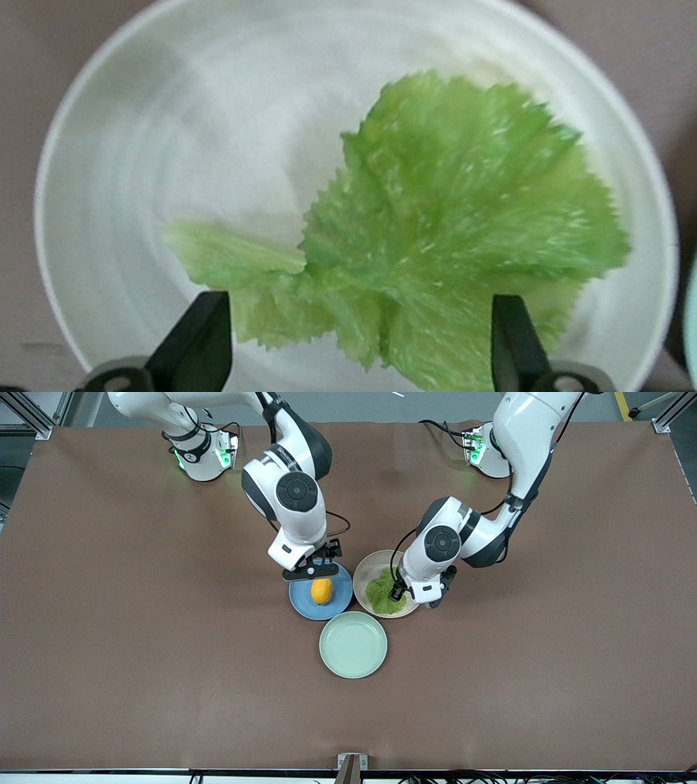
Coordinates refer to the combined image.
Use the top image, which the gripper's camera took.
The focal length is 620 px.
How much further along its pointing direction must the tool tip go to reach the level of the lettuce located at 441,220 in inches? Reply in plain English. The approach-axis offset between the TCP and the lettuce located at 441,220 is 1.0 inches.
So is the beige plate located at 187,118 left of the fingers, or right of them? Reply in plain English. The beige plate located at 187,118 is positioned to the gripper's left.
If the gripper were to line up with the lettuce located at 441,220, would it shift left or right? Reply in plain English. Compared with the jaws, the lettuce located at 441,220 is off to the right.
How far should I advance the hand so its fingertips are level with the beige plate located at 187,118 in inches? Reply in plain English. Along the tool axis, the beige plate located at 187,118 sits beyond the tool tip by 2.4 inches.
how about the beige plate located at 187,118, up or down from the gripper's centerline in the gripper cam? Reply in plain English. From the wrist cam's viewpoint, getting the tool on the beige plate located at 187,118 means going up.
